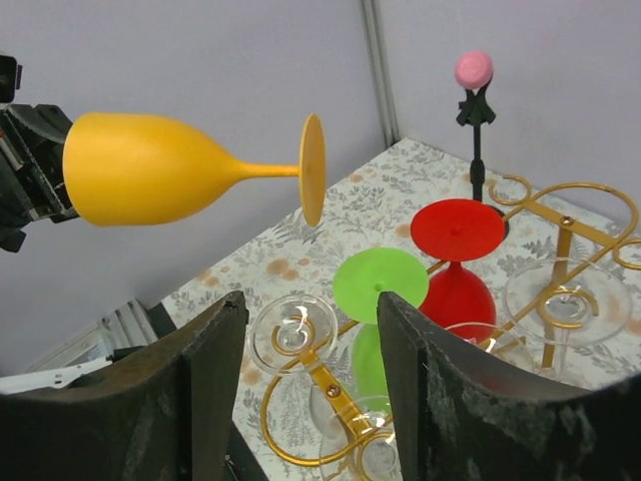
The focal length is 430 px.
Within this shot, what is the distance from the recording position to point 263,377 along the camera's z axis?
69.8cm

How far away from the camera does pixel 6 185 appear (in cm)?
36.0

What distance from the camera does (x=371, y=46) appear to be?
96.5 centimetres

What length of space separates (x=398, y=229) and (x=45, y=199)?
2.105ft

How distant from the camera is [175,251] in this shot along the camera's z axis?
35.99 inches

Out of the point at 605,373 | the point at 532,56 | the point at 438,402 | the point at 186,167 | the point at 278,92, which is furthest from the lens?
the point at 278,92

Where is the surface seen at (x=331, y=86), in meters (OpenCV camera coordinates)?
(0.023, -0.340, 0.961)

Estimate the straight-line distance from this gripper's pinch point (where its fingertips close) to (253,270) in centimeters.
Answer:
75.2

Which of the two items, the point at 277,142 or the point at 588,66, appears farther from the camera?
the point at 277,142

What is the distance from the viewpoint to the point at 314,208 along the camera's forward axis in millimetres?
294

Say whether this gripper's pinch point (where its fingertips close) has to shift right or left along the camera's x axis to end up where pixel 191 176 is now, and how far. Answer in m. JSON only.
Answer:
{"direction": "left", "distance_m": 0.081}

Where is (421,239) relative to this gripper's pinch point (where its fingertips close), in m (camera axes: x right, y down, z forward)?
(0.087, -0.020, 0.213)

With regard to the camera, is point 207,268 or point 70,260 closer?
point 70,260

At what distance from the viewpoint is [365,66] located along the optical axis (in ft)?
3.248

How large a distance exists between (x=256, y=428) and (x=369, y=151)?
73.1 cm

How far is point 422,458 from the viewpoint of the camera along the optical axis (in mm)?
91

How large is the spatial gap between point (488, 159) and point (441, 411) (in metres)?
0.926

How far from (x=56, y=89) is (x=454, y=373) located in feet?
2.533

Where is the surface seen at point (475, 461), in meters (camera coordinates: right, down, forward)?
(0.022, 0.032, 0.062)

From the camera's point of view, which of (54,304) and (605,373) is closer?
(605,373)

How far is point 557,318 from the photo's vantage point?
28.1cm

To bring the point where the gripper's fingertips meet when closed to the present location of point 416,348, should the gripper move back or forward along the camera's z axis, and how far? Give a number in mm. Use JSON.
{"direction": "back", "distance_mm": 55}

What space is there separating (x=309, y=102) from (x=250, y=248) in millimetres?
341

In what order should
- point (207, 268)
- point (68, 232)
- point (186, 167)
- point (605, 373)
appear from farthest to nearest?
point (207, 268)
point (68, 232)
point (605, 373)
point (186, 167)

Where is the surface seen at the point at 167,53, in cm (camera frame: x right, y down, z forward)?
(-26.1, -31.9, 73.4)

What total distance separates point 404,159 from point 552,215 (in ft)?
2.304

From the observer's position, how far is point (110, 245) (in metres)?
0.824
